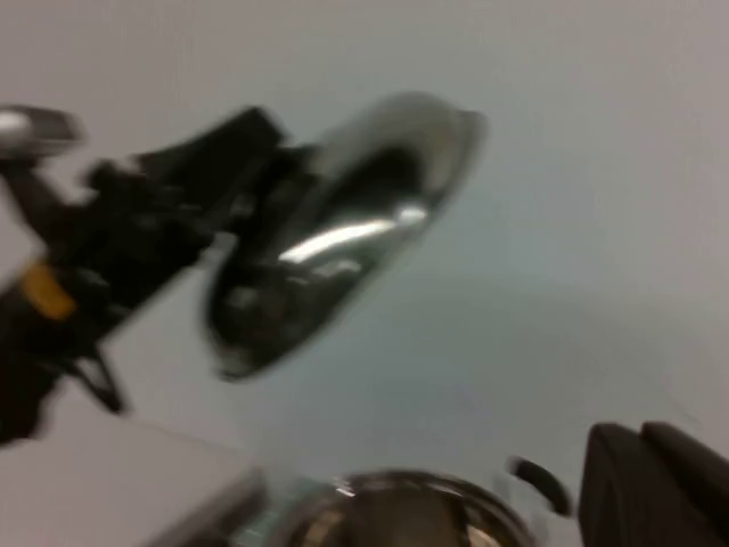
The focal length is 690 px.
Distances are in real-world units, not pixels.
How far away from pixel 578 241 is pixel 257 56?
33.8 cm

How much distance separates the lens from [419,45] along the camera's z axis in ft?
1.973

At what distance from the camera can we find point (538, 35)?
57.2 centimetres

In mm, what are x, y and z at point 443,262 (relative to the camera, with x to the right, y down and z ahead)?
(79, -25, 670)

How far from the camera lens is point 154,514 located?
0.796 meters

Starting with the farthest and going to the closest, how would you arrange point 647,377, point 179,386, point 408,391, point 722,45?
point 179,386 > point 408,391 > point 647,377 > point 722,45

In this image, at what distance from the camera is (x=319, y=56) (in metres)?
0.629

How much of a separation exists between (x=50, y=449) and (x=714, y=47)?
0.895 meters

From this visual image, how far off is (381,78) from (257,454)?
19.28 inches

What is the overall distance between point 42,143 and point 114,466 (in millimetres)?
650

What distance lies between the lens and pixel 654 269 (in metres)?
0.592

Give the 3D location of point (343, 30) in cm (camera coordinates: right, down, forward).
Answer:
(-1.7, -22.9, 61.6)

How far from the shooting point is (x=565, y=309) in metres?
0.637

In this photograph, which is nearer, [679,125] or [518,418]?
[679,125]

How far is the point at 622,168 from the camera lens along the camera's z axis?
1.901 ft

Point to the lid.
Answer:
[342,228]

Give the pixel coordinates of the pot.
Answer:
[387,513]

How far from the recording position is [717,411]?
2.009ft
